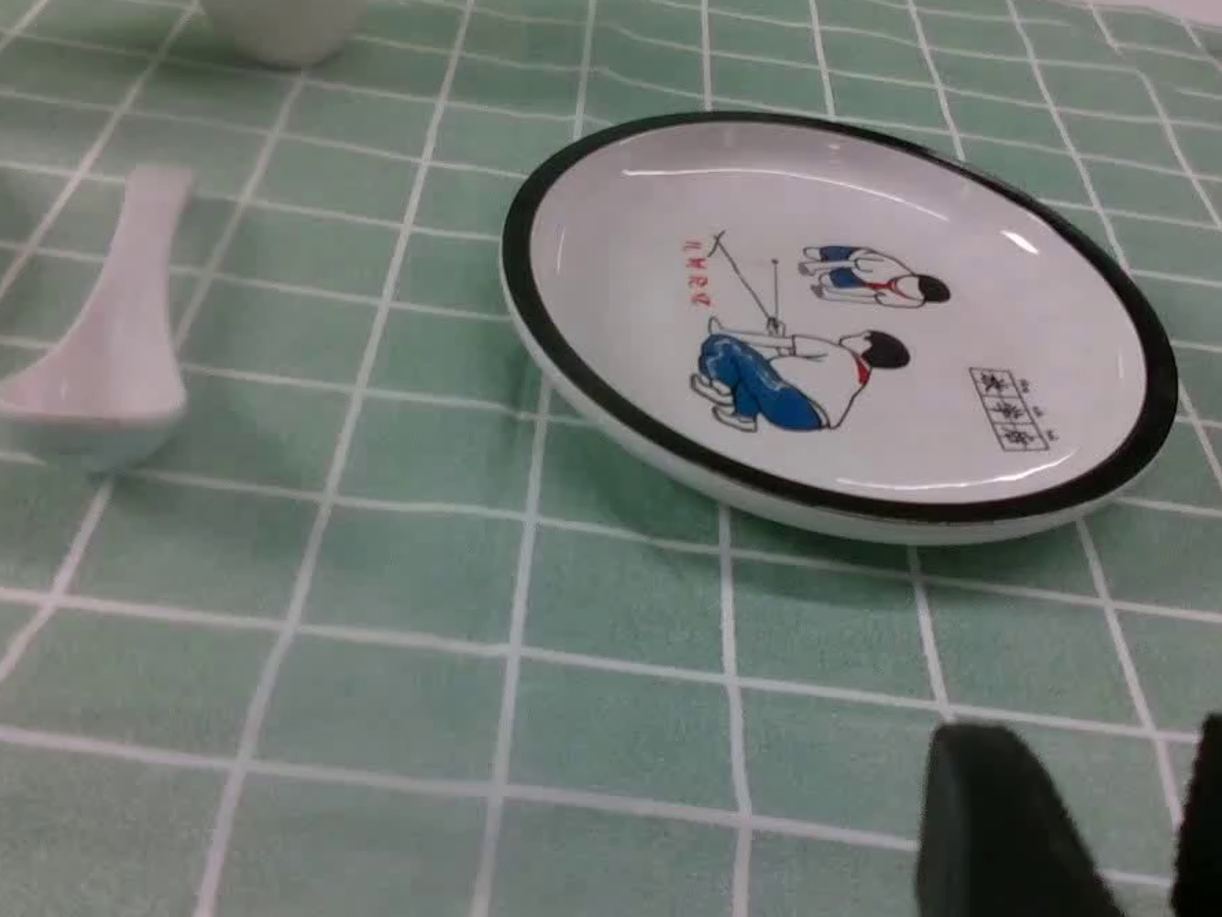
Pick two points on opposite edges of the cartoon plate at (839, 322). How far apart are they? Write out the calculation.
Real span ≈ 18.6 cm
Edges: (501, 245), (1175, 414)
Span in the image = √((1175 - 501)² + (414 - 245)²) = 695 px
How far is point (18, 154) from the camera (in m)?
0.374
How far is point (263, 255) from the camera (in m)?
0.358
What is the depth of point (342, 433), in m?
0.312
